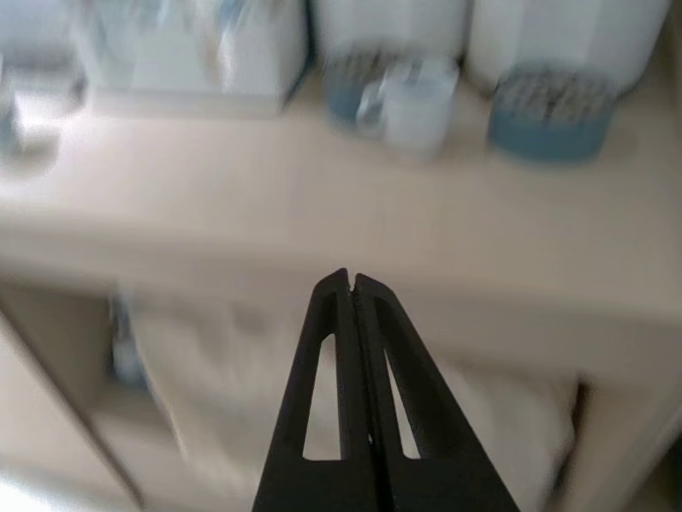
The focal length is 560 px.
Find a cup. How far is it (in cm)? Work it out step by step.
Position in the image: (403, 114)
Endpoints: (395, 148), (421, 58)
Size in pixels = √((421 − 395)² + (148 − 58)²) = 94 px
Actual size ≈ 10.0 cm
Depth = focal length × actual size ÷ size in pixels = 560 × 10.0 ÷ 94 = 59.6 cm
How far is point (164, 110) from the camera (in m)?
0.711
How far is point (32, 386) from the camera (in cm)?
90.8
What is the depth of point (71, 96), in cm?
74.9
